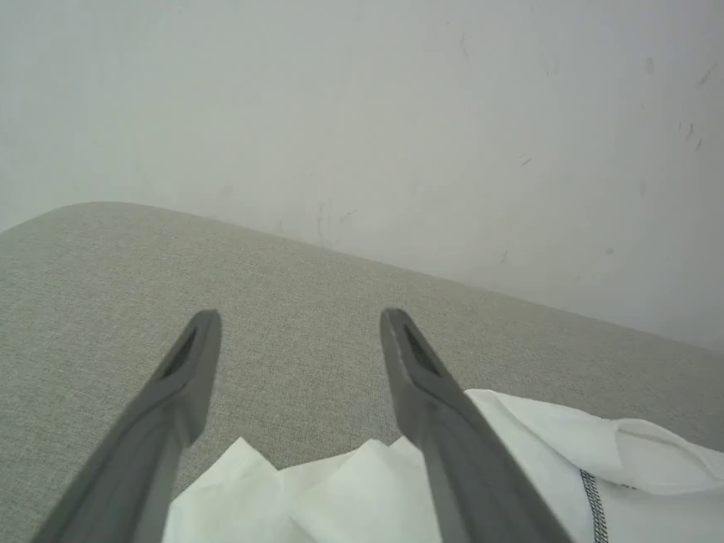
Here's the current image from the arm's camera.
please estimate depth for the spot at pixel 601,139 Close to 0.507 metres.
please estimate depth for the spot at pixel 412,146 Close to 0.529 metres.
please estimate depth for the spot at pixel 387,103 Close to 0.506 metres.
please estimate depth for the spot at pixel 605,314 Close to 0.619 metres.
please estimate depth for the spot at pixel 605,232 Close to 0.562 metres.
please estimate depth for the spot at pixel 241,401 Close to 0.230 metres.
